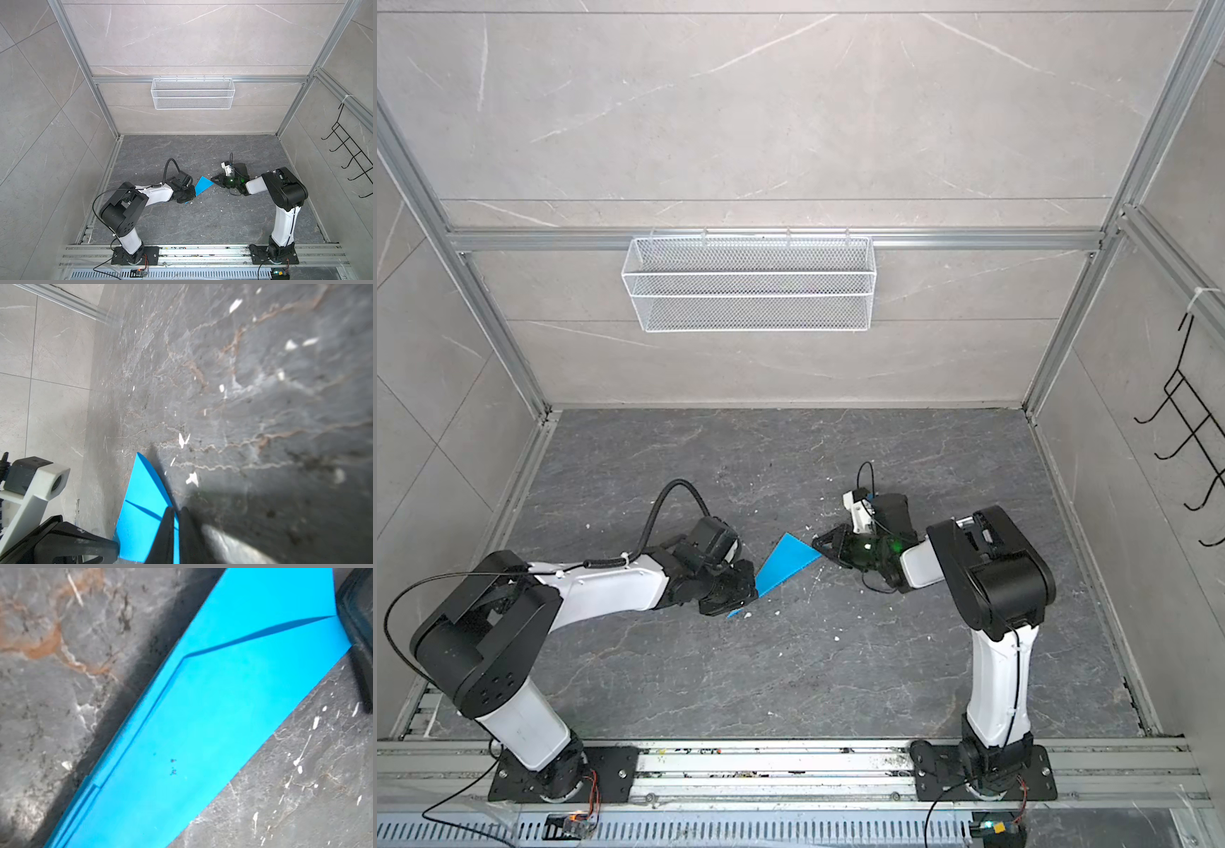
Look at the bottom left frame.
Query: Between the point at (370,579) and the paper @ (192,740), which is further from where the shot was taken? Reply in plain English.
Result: Comparing the point at (370,579) and the paper @ (192,740), the more distant object is the point at (370,579).
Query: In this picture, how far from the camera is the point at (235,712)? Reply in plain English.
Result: Looking through the camera, the point at (235,712) is about 0.121 m away.
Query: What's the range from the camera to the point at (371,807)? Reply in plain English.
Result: The distance between the lens and the point at (371,807) is 0.251 m.
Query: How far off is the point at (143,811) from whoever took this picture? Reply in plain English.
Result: The point at (143,811) is at a depth of 0.100 m.
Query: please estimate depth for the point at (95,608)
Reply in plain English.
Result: The photo places the point at (95,608) at a depth of 0.078 m.
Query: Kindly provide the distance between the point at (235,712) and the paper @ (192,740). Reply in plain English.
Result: The vector from the point at (235,712) to the paper @ (192,740) has a length of 0.020 m.
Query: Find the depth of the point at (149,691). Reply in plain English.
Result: From the lens, the point at (149,691) is about 0.093 m away.
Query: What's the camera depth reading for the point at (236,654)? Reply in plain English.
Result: The estimated depth of the point at (236,654) from the camera is 0.115 m.
